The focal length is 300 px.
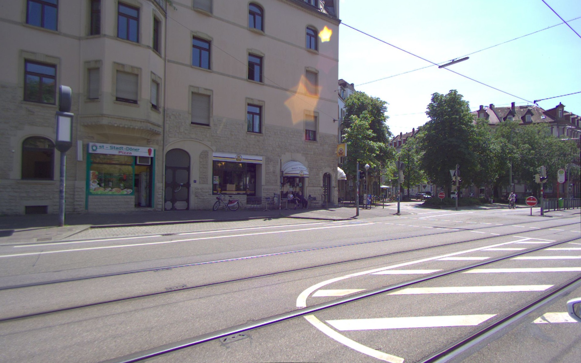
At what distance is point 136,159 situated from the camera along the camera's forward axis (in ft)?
54.2

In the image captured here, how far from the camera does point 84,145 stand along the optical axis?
15060 millimetres

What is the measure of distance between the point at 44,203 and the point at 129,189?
11.9ft

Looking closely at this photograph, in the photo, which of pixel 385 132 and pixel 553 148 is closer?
pixel 385 132

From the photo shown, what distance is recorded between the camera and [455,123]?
36314mm

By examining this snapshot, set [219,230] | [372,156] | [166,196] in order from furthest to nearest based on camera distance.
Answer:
1. [372,156]
2. [166,196]
3. [219,230]

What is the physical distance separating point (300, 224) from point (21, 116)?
13.7 m

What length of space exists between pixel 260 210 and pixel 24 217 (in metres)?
10.7

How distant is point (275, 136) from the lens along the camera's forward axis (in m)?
21.8

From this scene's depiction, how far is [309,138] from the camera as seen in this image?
23.5m

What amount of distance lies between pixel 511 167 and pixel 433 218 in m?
37.2

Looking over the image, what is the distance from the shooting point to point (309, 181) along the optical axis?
23.6 metres

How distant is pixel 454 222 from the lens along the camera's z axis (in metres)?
14.7

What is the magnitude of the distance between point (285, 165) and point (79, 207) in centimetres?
1245

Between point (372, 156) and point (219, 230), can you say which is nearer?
point (219, 230)

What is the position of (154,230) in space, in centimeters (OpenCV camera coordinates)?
(-501, 163, 1077)

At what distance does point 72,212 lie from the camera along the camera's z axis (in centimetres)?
1340

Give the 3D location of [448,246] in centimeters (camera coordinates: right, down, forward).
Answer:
(402, 155, 767)

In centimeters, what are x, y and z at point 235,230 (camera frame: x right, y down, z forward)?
(-208, 162, 1083)

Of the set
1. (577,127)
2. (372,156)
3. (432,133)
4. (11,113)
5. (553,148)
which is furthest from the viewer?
(577,127)

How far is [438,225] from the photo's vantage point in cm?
1306

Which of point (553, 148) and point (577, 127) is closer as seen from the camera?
point (553, 148)

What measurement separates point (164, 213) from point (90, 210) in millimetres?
3683
